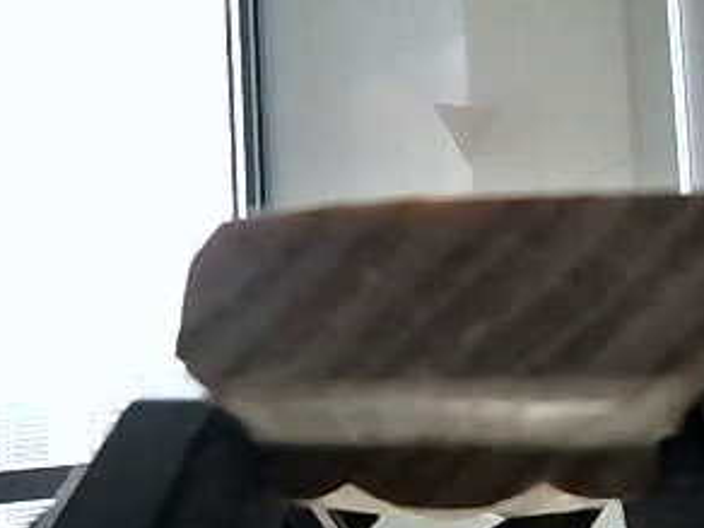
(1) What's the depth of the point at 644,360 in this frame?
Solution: That's 0.067m.
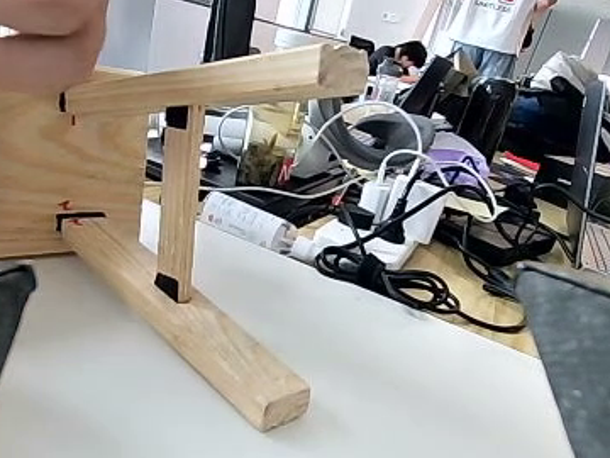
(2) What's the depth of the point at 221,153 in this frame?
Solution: That's 0.677m.
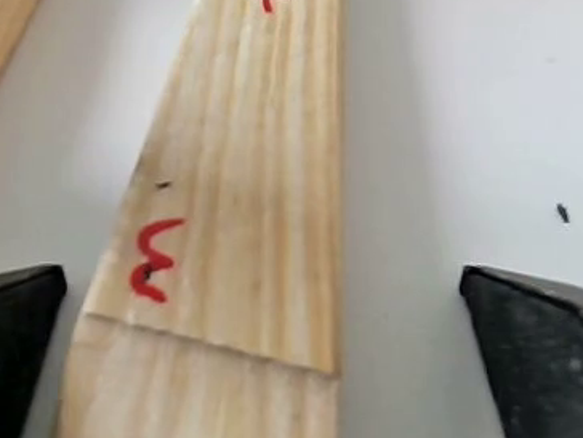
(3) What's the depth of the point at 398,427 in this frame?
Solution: That's 0.082m.
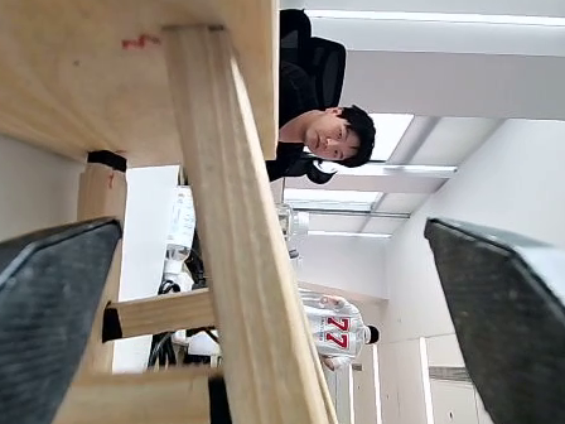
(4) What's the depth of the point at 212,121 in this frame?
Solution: That's 0.082m.
